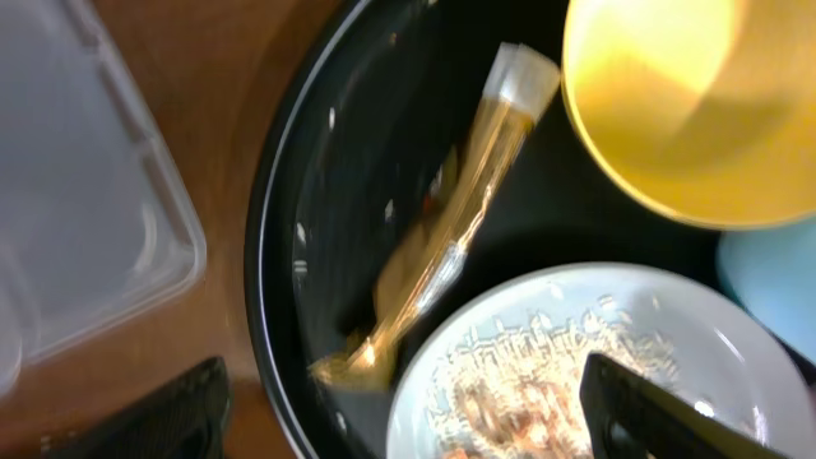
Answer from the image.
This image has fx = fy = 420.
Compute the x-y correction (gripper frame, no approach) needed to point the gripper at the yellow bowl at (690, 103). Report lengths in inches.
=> right 4.7; up 1.7
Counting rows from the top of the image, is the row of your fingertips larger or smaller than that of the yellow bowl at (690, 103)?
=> larger
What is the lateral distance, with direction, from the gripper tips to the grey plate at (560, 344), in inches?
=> right 2.8
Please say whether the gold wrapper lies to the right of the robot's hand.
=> yes
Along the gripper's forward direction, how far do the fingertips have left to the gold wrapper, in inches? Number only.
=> 2.9
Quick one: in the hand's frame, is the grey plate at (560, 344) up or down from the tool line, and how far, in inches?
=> down 2.4
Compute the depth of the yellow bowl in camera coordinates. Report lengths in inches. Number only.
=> 6.8
